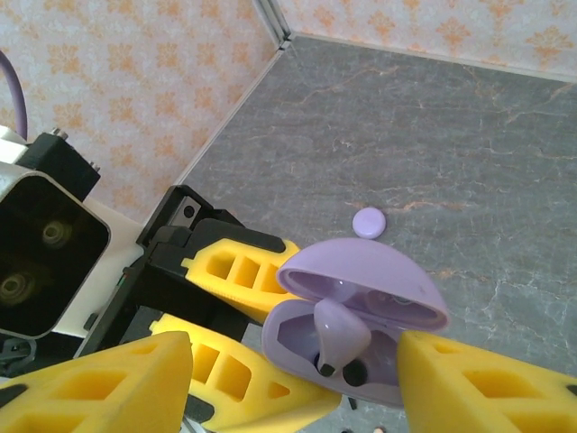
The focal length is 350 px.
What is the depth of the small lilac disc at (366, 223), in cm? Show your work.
Real span ≈ 4.7 cm
Edges: (352, 223), (385, 223)
Span in pixels = 385 - 352 = 33 px
Distance = focal length · real span / span in pixels = 350 · 4.7 / 33 = 49.8 cm
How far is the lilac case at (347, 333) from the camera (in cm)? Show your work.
Real span ≈ 4.3 cm
Edges: (326, 387), (384, 244)
Span in pixels = √((384 - 326)² + (387 - 244)²) = 154 px
Distance = focal length · real span / span in pixels = 350 · 4.3 / 154 = 9.8 cm
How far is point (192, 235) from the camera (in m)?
0.141
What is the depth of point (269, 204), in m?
0.636
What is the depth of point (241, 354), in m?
0.110
